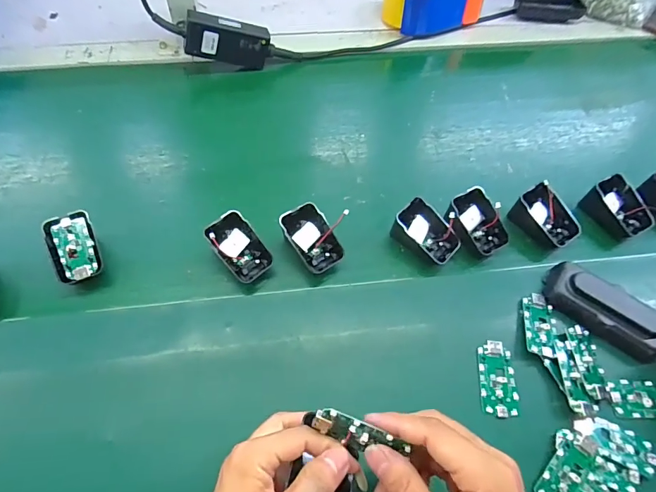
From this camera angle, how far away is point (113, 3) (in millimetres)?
698

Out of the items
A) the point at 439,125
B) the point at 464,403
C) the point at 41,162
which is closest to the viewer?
the point at 464,403

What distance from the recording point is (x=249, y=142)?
0.721 m

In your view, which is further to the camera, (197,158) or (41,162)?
(197,158)

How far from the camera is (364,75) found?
0.649 m

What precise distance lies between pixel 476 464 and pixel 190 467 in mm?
216

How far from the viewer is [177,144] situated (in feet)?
2.319

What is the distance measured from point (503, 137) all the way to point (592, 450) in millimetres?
382

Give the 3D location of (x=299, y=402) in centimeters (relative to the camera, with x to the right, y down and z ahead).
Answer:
(-2.5, 13.5, 34.8)

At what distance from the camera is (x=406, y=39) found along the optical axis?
66.4 centimetres

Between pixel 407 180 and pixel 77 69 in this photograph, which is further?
pixel 77 69

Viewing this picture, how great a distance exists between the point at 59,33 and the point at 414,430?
77.3 cm

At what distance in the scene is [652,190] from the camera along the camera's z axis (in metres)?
0.488

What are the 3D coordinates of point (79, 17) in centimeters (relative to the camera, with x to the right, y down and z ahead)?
(-42.4, -38.9, 66.2)

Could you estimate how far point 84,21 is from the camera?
0.656 meters

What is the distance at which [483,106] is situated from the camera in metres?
0.607

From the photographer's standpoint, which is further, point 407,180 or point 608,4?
point 608,4

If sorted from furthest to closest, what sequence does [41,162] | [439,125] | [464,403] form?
[439,125]
[41,162]
[464,403]

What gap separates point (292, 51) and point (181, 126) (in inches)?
9.27

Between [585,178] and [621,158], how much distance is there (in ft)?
0.226

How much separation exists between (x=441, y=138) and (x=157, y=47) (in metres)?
0.448

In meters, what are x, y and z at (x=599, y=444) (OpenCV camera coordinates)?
(0.223, 0.164, 0.350)

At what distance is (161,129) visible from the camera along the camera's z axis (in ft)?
2.264
